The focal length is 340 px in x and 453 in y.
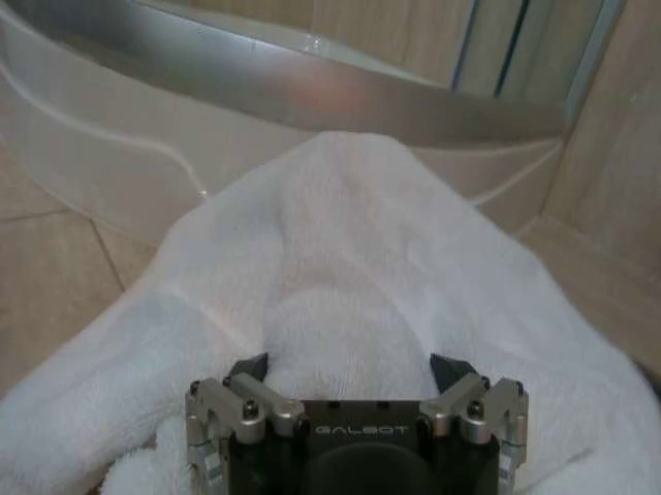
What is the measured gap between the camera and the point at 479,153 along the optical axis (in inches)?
18.07
